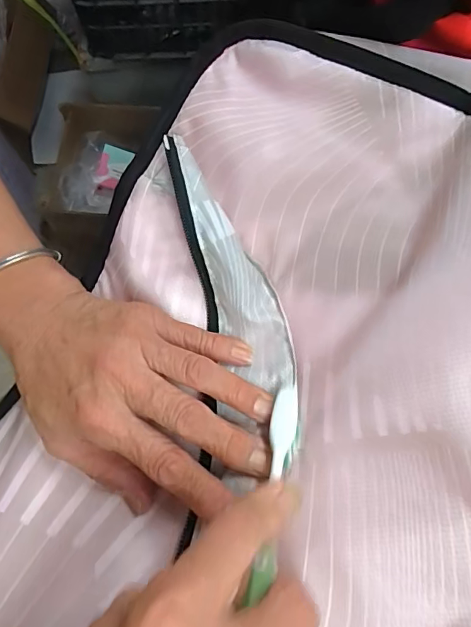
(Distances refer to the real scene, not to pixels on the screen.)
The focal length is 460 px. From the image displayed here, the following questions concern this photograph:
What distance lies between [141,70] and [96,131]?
0.172 m

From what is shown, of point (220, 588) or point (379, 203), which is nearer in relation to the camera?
point (220, 588)

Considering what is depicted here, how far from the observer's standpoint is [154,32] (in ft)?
2.122

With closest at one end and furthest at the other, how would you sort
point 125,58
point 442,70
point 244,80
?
1. point 442,70
2. point 244,80
3. point 125,58

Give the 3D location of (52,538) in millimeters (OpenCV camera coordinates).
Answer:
(-99, 116, 267)

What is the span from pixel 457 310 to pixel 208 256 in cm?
13.1

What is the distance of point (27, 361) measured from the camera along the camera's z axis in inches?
10.10

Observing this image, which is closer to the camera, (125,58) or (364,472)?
(364,472)

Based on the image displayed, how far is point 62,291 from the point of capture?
0.890 feet

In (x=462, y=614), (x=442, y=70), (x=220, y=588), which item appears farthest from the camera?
(x=442, y=70)

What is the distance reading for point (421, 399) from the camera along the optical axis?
0.217 meters

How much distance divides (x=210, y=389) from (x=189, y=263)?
0.079m

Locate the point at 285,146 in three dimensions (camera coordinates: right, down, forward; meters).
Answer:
(0.030, -0.101, 0.258)

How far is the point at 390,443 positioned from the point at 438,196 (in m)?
0.122

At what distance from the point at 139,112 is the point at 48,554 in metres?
0.745

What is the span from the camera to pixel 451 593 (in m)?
0.211

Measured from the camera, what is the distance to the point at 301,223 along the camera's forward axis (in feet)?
0.879

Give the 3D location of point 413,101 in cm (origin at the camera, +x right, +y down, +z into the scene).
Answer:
(9.8, -11.8, 23.7)

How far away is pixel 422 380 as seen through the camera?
217mm

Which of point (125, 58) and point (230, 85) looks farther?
point (125, 58)

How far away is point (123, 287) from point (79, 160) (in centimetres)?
69.6

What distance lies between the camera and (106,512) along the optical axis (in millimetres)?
271

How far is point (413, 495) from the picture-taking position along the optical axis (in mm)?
220
